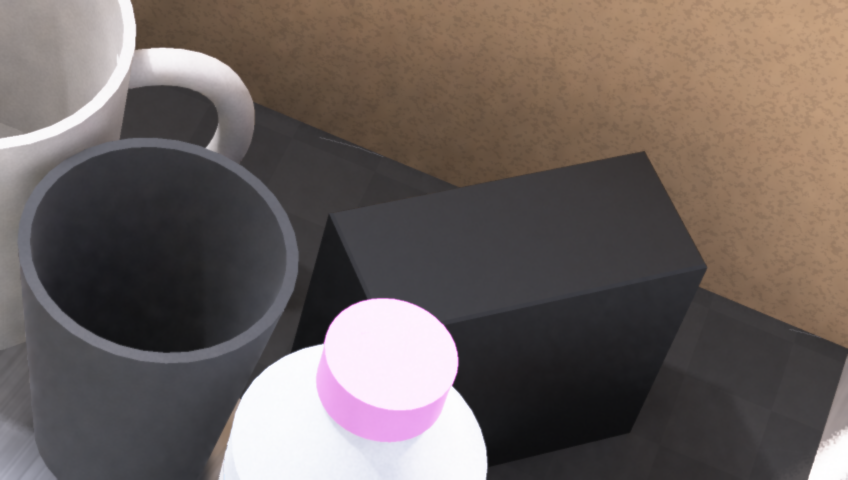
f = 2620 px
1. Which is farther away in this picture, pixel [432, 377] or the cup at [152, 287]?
the cup at [152, 287]
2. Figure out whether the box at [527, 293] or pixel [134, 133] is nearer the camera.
the box at [527, 293]
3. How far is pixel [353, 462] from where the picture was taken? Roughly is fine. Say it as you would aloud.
five hundred eighty-seven millimetres
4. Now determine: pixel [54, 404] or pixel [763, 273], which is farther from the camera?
pixel [763, 273]
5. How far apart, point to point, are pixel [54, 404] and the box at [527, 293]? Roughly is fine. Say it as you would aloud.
one hundred twenty-three millimetres
